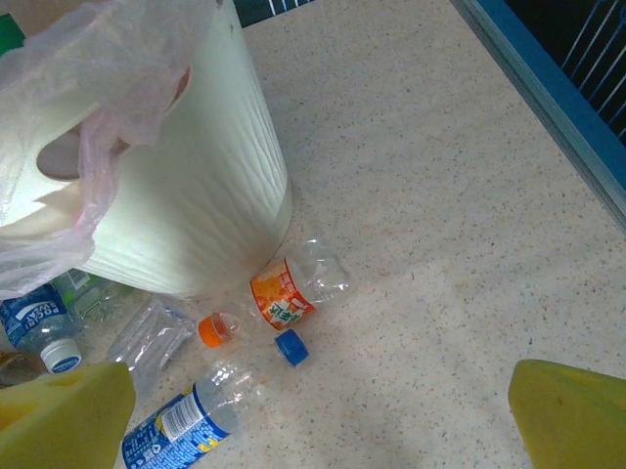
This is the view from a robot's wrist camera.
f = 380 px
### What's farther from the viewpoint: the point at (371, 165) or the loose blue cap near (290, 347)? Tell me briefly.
The point at (371, 165).

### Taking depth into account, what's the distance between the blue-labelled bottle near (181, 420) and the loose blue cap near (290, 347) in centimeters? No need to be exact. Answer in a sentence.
It comes to 11 cm.

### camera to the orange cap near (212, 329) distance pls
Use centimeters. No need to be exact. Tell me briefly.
37 cm or so.

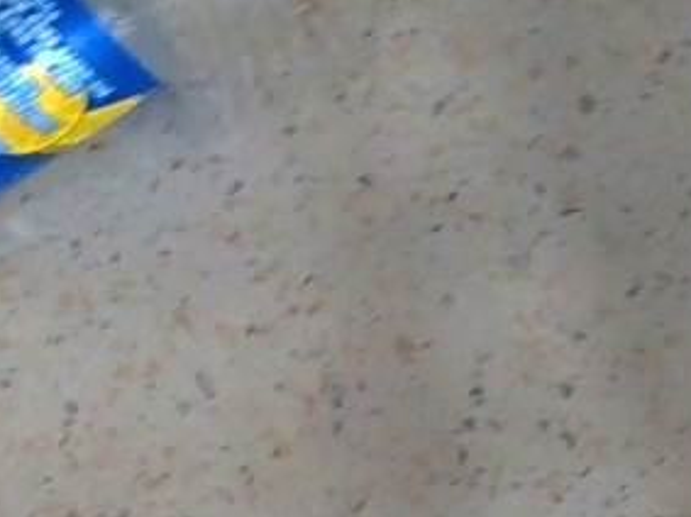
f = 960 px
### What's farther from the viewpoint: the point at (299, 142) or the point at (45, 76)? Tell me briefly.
The point at (299, 142).

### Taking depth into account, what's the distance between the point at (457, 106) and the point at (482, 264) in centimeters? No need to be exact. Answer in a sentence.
It comes to 3 cm.

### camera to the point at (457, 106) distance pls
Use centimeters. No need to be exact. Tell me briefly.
19 cm or so.

